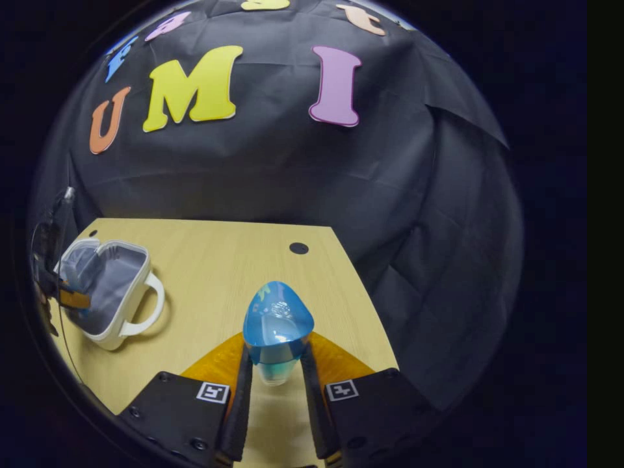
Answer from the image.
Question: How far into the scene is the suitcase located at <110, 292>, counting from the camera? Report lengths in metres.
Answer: Around 0.264 metres.

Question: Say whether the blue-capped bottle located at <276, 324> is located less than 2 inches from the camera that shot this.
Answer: no

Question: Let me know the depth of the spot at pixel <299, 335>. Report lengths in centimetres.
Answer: Estimated at 9.3 centimetres.

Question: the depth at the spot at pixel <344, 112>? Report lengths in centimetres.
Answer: Maybe 52.2 centimetres.

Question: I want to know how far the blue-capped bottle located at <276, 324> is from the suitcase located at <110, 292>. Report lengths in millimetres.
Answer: Roughly 422 millimetres in a straight line.

